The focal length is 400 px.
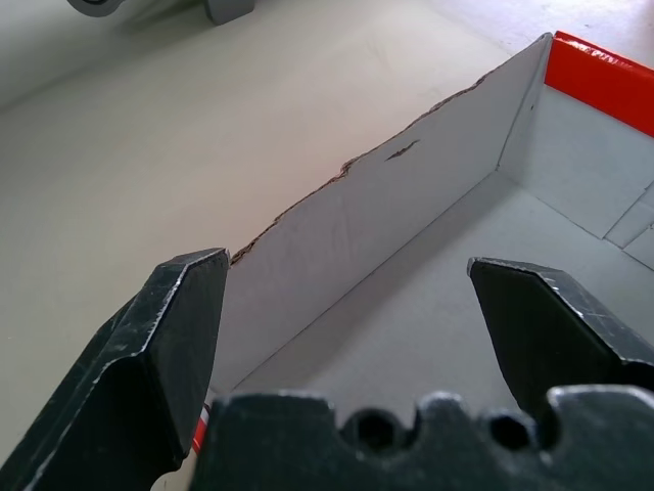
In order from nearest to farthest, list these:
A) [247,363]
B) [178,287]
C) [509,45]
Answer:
[178,287]
[247,363]
[509,45]

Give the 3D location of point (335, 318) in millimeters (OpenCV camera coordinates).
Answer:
(6, 33, 183)

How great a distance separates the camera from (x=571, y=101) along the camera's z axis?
0.582ft

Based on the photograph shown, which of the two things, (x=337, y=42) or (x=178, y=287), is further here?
(x=337, y=42)

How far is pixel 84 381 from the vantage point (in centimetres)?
5.5

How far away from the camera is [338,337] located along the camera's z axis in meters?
0.177

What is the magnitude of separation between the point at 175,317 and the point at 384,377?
11.7 centimetres

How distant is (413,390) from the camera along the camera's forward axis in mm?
160

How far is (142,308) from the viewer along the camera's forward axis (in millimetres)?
65

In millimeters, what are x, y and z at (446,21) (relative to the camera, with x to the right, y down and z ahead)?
(93, -170, 307)

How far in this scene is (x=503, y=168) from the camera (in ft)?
0.745

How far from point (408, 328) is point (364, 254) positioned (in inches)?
1.48

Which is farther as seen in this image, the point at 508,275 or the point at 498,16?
the point at 498,16

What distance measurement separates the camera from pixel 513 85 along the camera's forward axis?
7.15 inches

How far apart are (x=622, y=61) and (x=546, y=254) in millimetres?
86

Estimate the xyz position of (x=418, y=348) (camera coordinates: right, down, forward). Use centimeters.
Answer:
(4.0, 4.3, 17.0)

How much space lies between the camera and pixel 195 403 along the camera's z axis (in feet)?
0.237

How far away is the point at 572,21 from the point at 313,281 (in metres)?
0.292

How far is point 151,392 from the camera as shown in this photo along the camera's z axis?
0.059 meters

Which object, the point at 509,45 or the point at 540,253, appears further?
the point at 509,45

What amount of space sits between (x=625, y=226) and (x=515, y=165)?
6.0 centimetres

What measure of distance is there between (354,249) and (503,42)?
219 millimetres

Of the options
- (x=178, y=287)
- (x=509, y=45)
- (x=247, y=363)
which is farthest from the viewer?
(x=509, y=45)
